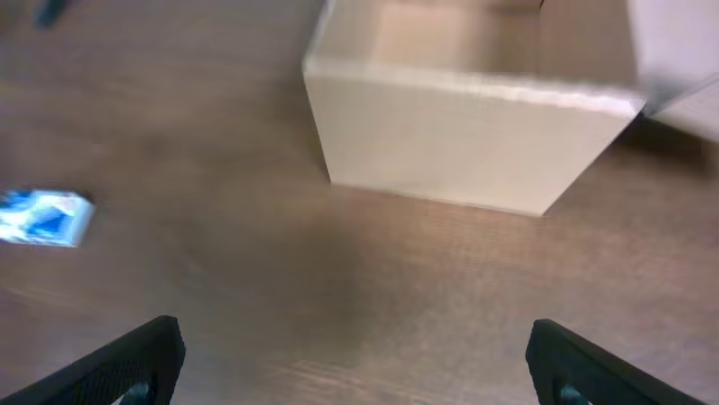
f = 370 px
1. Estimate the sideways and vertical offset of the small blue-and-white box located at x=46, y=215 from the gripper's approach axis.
left 202 mm, down 34 mm
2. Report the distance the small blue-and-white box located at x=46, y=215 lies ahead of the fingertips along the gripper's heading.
approx. 136 mm
